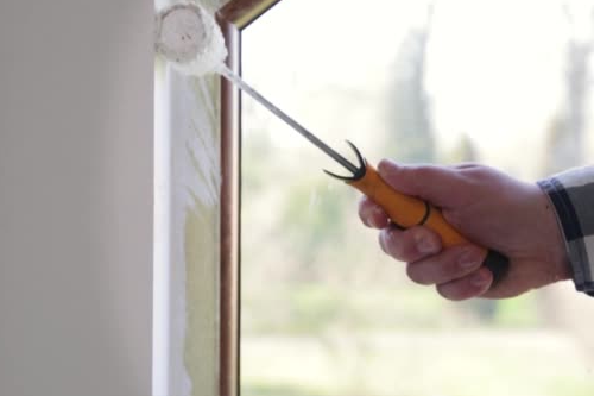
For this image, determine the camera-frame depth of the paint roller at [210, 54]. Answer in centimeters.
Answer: It's about 72 cm away.
